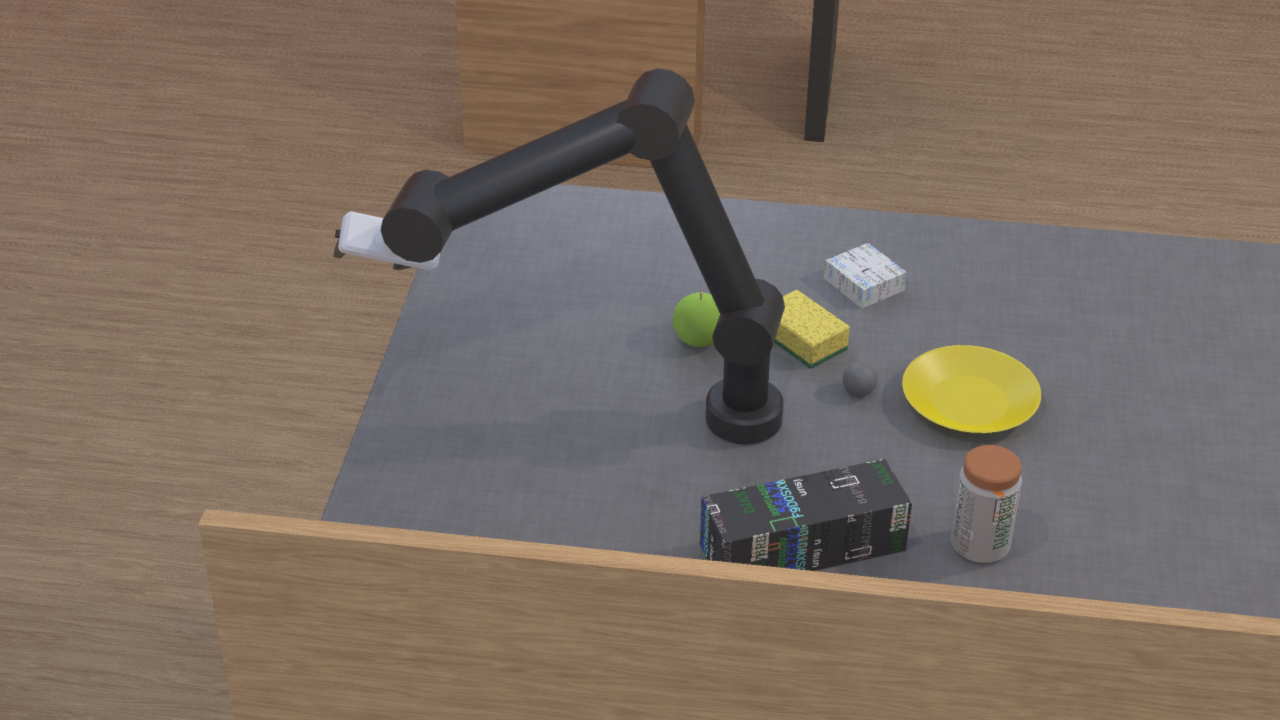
Operator: Checking: how far is the sponge seen at (810, 331) from my camera right now in feet?
Robot: I'd estimate 7.5 ft.
Operator: The point at (1113, 184) and the jar seen at (986, 504): which is further from the camera?
Robot: The point at (1113, 184), by depth.
Operator: What depth would a depth sensor at the camera report for the plate seen at (971, 389) in feet?
Robot: Estimated at 7.4 ft.
Operator: Which one is more in the foreground, the box seen at (809, 519) or the point at (714, 121)?
Robot: The box seen at (809, 519) sits closer.
Operator: What's the range from the camera to the point at (366, 140) in feet?
Robot: 13.9 ft.
Operator: please estimate depth for the point at (707, 225)
[feet]
Robot: About 6.6 ft.
Operator: Which has the larger depth value, the point at (945, 383) or the point at (430, 199)?
Robot: It's the point at (945, 383).
Operator: How far is the sponge seen at (810, 331) from the jar seen at (986, 504) in feet?
Robot: roughly 1.3 ft
